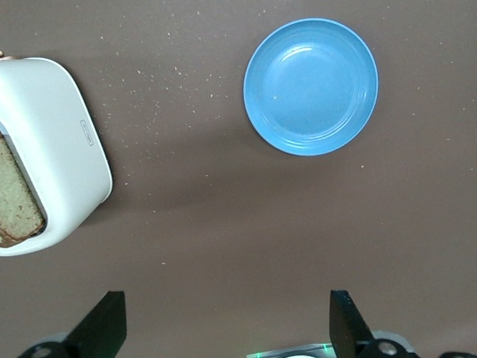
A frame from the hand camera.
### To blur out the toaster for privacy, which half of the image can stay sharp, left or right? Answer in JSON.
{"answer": "right"}

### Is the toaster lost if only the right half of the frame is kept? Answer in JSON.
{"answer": "yes"}

